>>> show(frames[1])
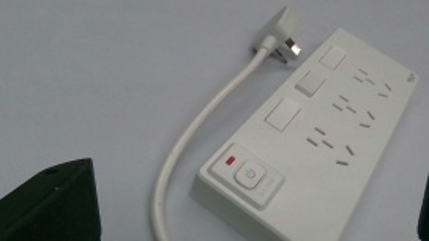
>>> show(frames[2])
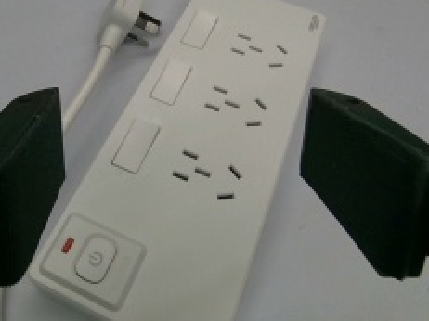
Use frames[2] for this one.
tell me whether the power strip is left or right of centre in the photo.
left
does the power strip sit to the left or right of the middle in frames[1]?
right
